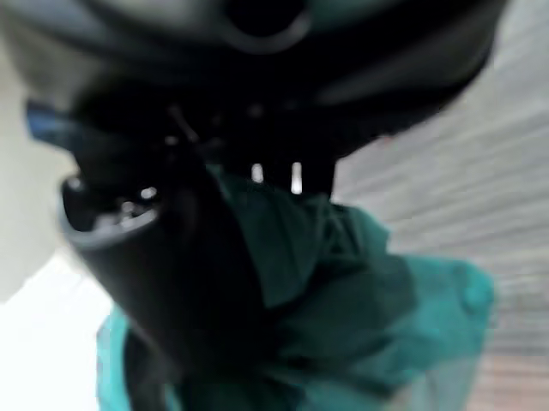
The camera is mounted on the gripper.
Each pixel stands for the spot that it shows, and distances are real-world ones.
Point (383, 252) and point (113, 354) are 10 cm apart.
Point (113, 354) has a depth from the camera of 8 cm.
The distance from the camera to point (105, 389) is 8 cm.
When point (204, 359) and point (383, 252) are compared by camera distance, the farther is point (383, 252).
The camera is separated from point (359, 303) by 9 cm.
